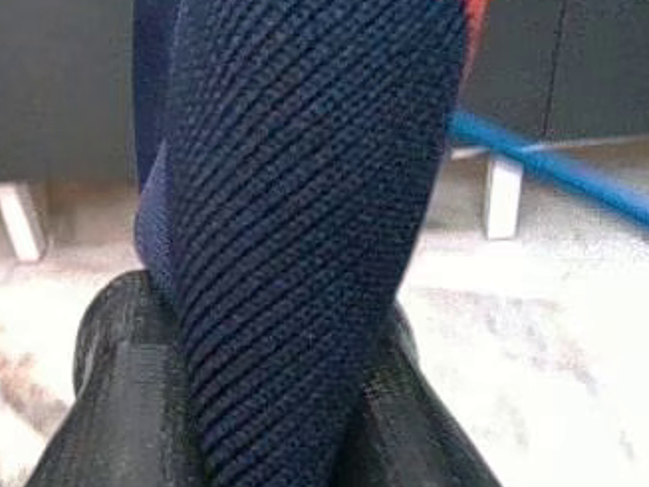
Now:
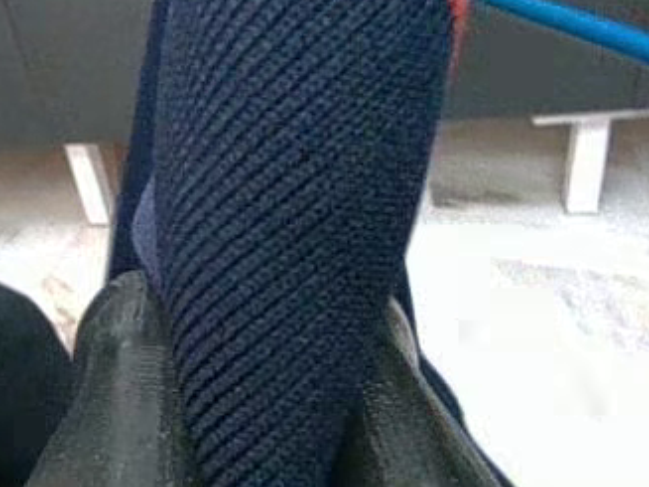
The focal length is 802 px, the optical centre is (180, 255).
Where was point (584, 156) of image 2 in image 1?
[501, 182]
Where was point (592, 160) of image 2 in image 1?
[509, 186]
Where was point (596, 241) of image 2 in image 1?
[515, 266]
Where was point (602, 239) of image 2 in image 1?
[521, 264]
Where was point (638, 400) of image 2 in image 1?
[560, 424]
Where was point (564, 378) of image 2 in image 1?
[490, 404]
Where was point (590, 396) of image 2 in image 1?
[515, 421]
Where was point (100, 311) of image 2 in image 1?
on the gripper
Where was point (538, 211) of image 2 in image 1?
[460, 238]
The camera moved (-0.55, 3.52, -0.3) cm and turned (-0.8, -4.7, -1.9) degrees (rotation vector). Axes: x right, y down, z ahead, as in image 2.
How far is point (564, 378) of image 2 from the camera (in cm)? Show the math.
Same point in image 1: (490, 404)
Lens distortion: small
Without the rotation = (490, 404) rotated by (0.8, 4.7, 1.9) degrees = (562, 409)
Disparity in y = 409 - 378 = 31 px
Pixels from centre = 409 - 255 = 154 px
Depth = (focal length * move down - pixels from centre * move ahead) / disparity = (802 * 3.52 - 154 * (-0.3)) / 31 = (2823.04 - (-46.2)) / 31 = 2869.24 / 31 = 92.6 cm
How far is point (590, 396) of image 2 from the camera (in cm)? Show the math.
Same point in image 1: (515, 421)
Lens distortion: small
Without the rotation = (515, 421) rotated by (0.8, 4.7, 1.9) degrees = (588, 428)
Disparity in y = 428 - 396 = 32 px
Pixels from centre = 428 - 255 = 173 px
Depth = (focal length * move down - pixels from centre * move ahead) / disparity = (802 * 3.52 - 173 * (-0.3)) / 32 = (2823.04 - (-51.9)) / 32 = 2874.94 / 32 = 89.8 cm
